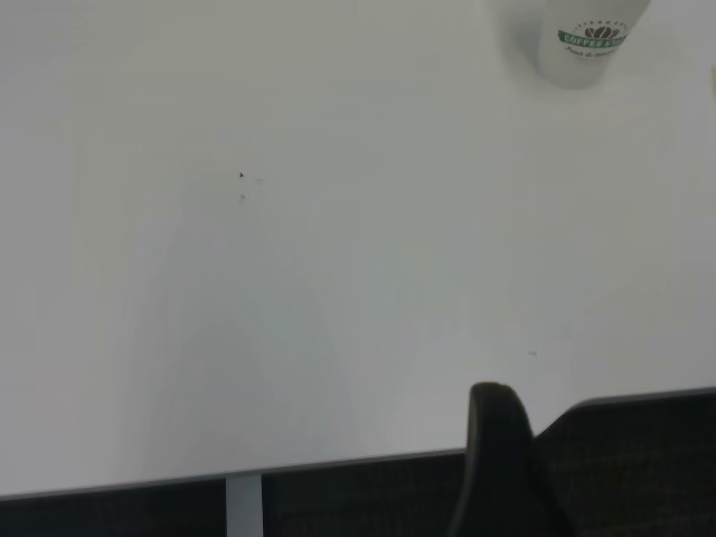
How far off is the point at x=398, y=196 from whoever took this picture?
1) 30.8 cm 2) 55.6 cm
2
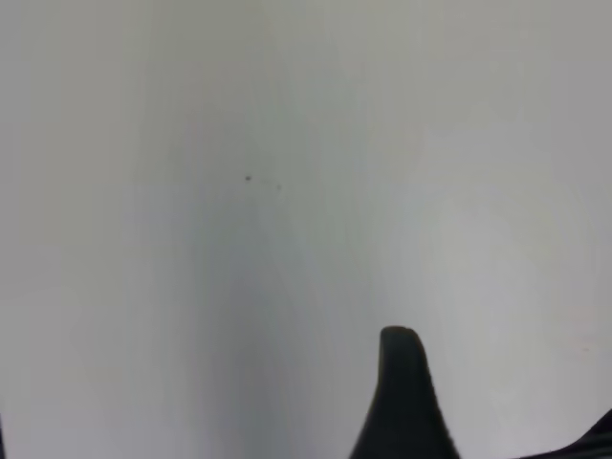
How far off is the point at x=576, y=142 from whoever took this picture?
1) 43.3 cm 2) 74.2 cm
1
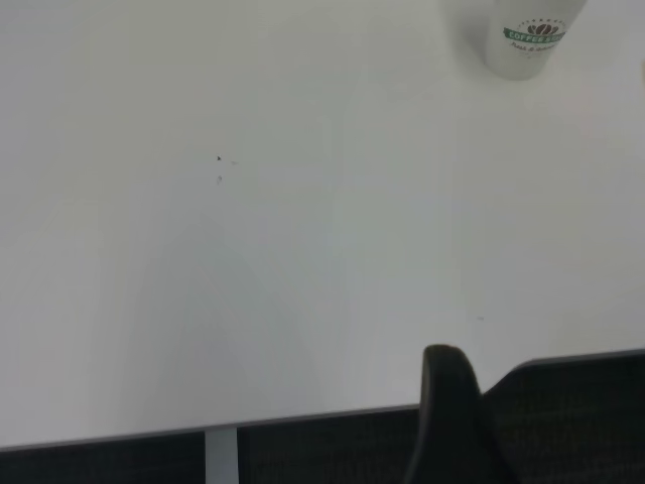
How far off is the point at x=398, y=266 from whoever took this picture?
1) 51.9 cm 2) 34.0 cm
1
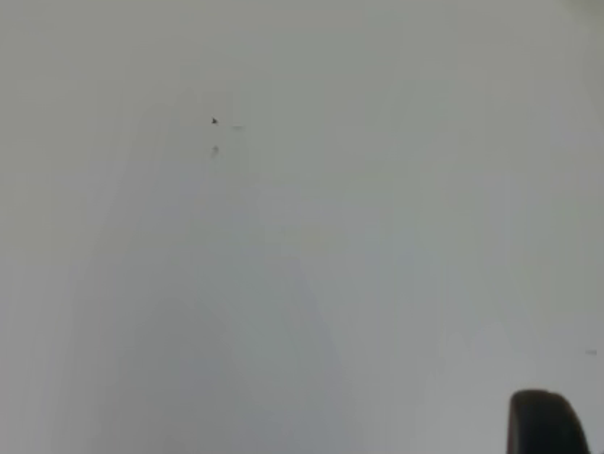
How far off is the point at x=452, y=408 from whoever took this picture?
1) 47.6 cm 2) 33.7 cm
1
